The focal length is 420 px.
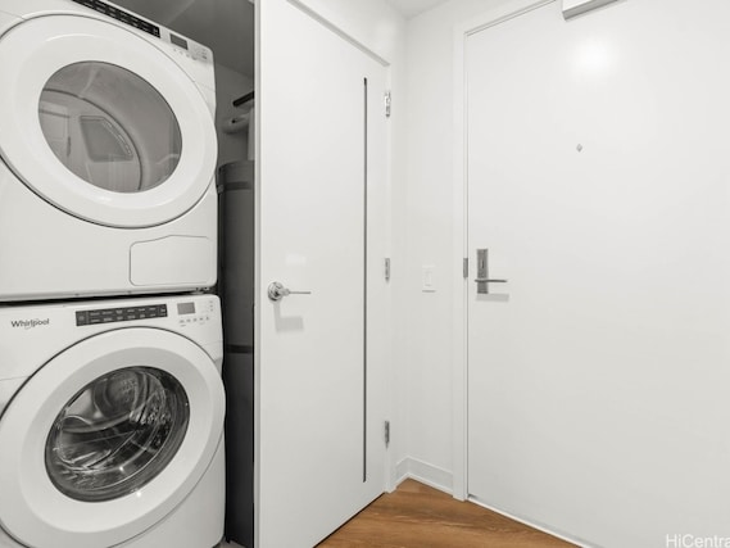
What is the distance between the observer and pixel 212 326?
1.34m

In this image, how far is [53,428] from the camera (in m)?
1.08

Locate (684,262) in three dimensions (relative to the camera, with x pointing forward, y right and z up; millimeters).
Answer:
(1416, 1074, 39)

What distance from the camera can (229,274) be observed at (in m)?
1.61

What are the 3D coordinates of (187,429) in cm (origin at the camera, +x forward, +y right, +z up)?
(129, -55, -48)

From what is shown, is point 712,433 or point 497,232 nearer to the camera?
point 712,433

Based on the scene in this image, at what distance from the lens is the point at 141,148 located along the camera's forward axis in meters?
1.25

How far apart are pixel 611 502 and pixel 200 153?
1889 millimetres

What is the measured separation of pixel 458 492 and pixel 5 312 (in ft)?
5.96

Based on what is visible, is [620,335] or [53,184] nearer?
[53,184]

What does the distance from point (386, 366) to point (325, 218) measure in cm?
79

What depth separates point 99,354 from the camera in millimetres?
1059

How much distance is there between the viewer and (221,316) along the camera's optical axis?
1490 mm

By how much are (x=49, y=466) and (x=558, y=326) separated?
1717 millimetres

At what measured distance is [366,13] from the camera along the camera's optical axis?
1.82 metres

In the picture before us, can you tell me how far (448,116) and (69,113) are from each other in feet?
4.86

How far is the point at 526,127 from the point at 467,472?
1533mm

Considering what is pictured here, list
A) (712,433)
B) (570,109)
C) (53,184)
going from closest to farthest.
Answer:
(53,184) < (712,433) < (570,109)

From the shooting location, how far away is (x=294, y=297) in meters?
1.51

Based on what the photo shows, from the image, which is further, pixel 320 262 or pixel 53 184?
pixel 320 262

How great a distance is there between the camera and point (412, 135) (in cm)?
208

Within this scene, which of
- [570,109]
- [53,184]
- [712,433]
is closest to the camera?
[53,184]

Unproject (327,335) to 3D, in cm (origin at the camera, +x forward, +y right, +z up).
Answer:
(165, -15, -24)
